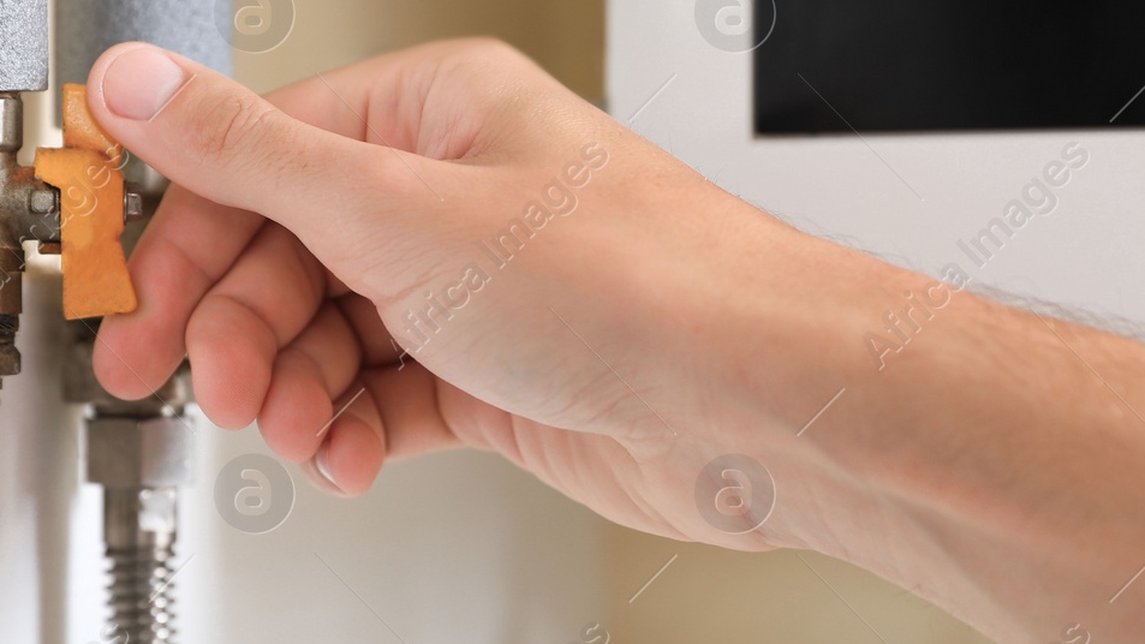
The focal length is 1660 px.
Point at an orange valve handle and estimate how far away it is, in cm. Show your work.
Position in the image: (88, 212)
Edge pixels: (72, 84), (100, 315)
Apparent size = sqrt((100 - 72)^2 + (315 - 84)^2) = 233 px
Actual size: about 5.2 cm
Depth = focal length * actual size / apparent size = 1660 * 5.2 / 233 = 37.0 cm
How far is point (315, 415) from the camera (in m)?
0.417
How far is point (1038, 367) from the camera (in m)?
0.347
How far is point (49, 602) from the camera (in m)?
0.433
